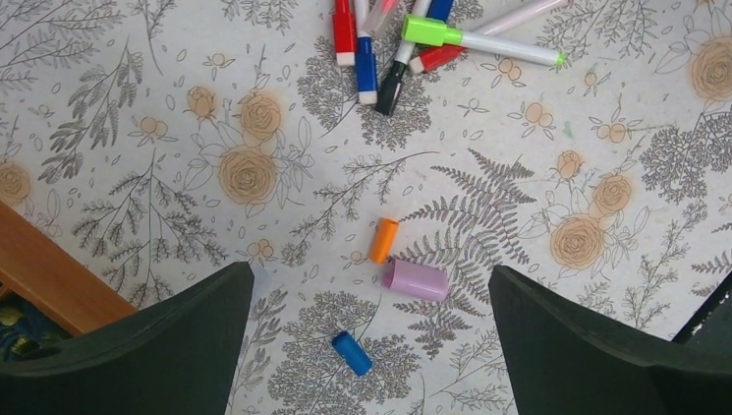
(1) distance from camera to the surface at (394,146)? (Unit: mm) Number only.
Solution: 286
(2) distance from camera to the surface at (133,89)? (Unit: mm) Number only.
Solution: 279
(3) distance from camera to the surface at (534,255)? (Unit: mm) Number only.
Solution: 301
